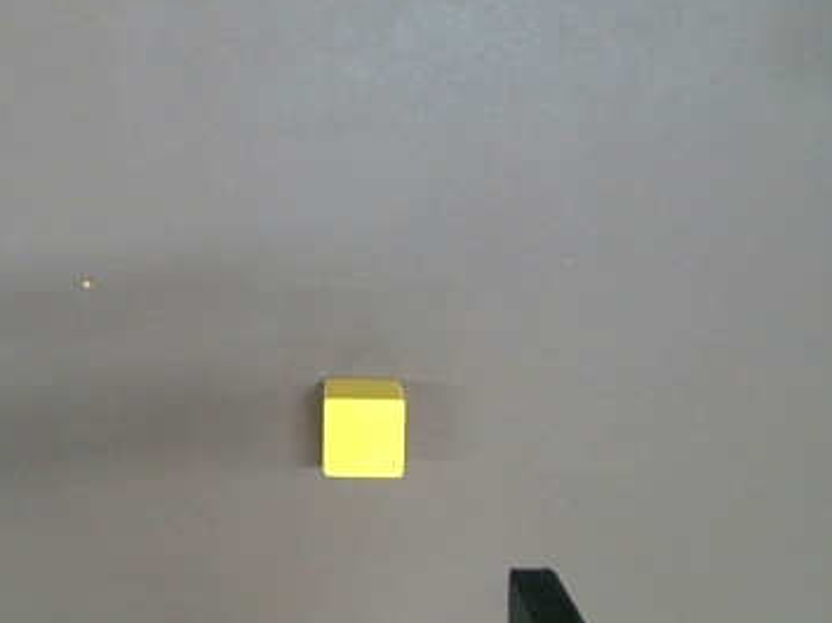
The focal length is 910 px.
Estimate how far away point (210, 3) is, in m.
0.571
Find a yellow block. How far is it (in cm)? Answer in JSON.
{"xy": [360, 407], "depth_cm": 55.3}
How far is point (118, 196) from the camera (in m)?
0.589
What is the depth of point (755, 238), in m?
0.583
